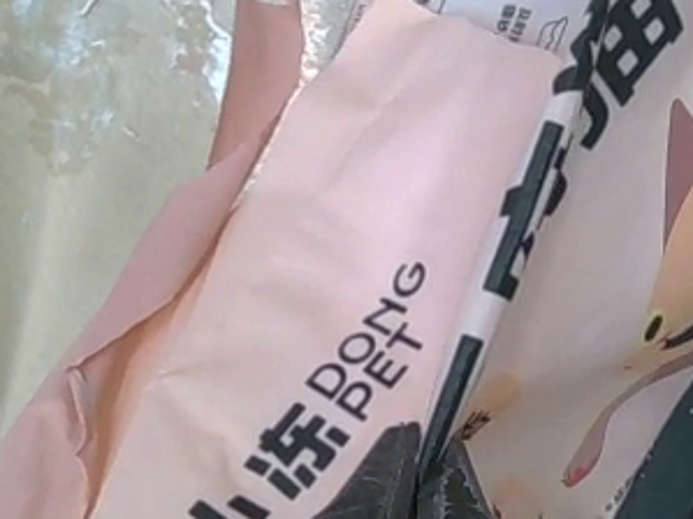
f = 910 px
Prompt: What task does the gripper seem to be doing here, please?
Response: It seems to be grasping or handling a pale pink printed bag.

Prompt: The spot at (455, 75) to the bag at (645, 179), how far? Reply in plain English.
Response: A string stretched from the spot at (455, 75) to the bag at (645, 179) would measure 4.5 cm.

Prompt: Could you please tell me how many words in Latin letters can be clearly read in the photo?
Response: Two words in Latin letters can be clearly read.

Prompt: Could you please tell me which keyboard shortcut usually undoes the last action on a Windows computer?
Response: Ctrl+Z

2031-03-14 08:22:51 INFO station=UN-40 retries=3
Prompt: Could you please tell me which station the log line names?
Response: The log line names station UN-40.

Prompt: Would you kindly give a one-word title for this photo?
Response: Packaging

